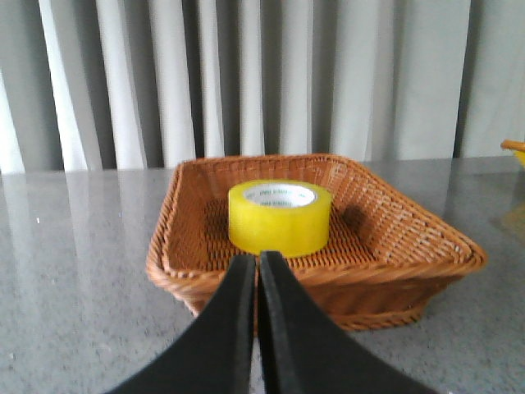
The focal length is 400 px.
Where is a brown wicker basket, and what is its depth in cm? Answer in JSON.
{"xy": [390, 254], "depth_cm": 39.3}
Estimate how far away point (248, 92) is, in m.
0.753
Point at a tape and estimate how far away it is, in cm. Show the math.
Position in the image: (281, 215)
Edge pixels: (229, 218), (328, 218)
Size in pixels = 328 - 229 = 99 px
True size ≈ 10.5 cm
Distance = focal length * true size / size in pixels = 400 * 10.5 / 99 = 42.4 cm
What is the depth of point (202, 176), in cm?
55.4
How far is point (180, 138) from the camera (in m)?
0.761
